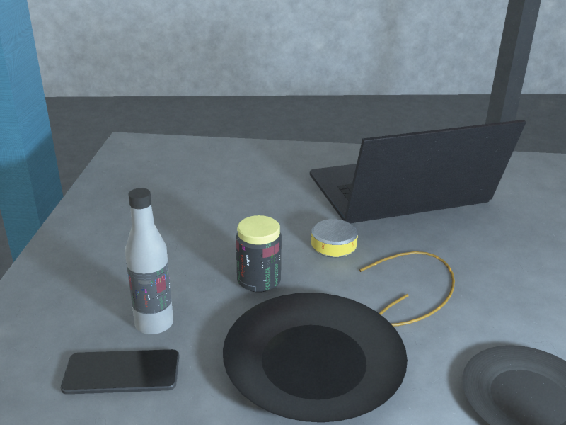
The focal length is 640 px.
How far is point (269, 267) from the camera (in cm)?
105.1
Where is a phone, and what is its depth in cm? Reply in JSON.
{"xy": [121, 372], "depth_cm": 90.5}
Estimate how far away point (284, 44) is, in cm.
418.1
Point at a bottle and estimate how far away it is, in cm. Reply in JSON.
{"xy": [147, 268], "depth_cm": 92.2}
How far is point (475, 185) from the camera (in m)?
1.297
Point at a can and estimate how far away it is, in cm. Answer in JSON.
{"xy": [334, 238], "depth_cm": 115.9}
